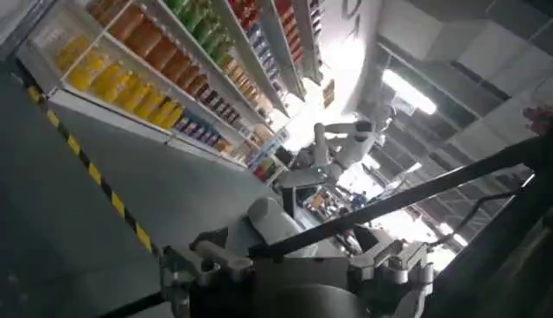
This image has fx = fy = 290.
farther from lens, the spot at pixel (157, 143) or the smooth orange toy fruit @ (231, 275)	Not in frame.
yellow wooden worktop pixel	Yellow wooden worktop not visible.
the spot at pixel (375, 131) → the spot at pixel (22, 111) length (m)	2.2
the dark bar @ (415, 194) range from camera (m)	0.4
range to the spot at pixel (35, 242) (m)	0.7
